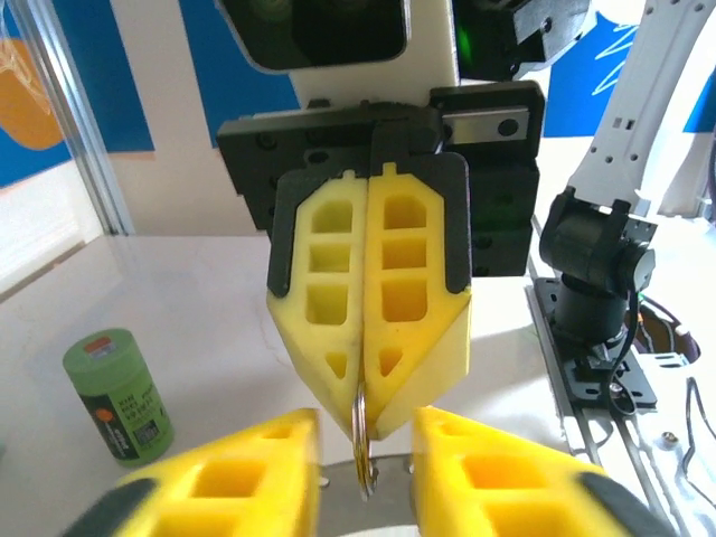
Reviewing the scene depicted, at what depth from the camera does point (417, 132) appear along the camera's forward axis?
121 mm

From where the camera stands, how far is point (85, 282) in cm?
64.3

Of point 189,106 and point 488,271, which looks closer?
point 488,271

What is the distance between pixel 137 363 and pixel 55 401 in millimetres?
175

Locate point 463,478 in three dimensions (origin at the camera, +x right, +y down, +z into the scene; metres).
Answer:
(0.015, 0.031, 0.065)

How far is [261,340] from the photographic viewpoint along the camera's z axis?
0.491 meters

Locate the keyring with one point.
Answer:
[360,445]

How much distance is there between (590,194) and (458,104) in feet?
0.950

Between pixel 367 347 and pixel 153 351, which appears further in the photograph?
pixel 153 351

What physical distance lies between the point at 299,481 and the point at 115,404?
310mm

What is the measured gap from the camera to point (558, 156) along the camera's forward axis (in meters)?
0.669

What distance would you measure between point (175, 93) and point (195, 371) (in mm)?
500

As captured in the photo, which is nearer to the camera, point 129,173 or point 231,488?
point 231,488

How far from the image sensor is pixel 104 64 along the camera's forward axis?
72.0 centimetres

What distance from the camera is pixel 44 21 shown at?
26.89 inches

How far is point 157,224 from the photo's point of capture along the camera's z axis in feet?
2.808

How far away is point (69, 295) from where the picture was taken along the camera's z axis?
0.614 metres

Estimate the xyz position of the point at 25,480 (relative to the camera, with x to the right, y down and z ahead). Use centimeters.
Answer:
(-27.3, 17.4, 35.6)
